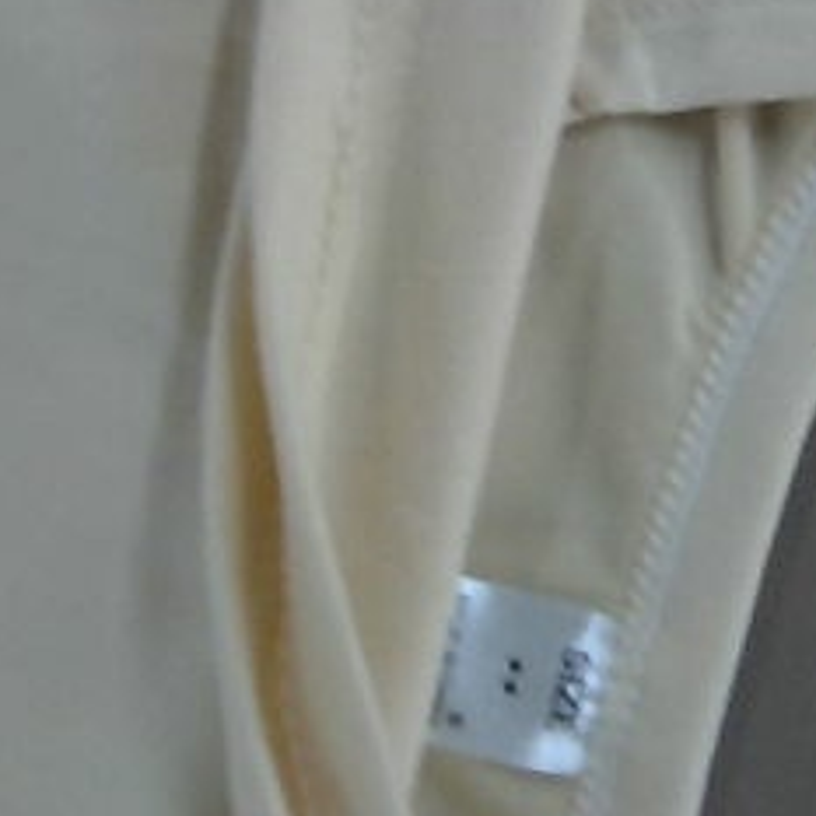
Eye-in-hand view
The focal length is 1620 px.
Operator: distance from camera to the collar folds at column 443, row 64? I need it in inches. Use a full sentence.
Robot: The range from the camera to the collar folds at column 443, row 64 is 7.9 inches.
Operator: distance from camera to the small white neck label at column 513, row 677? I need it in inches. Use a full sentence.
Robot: The range from the camera to the small white neck label at column 513, row 677 is 8.0 inches.
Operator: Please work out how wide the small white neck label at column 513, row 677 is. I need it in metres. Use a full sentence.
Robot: From the image, the width of the small white neck label at column 513, row 677 is estimated at 0.020 metres.
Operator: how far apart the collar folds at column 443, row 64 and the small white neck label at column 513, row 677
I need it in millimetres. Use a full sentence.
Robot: Going straight from the collar folds at column 443, row 64 to the small white neck label at column 513, row 677 covers 77 millimetres.
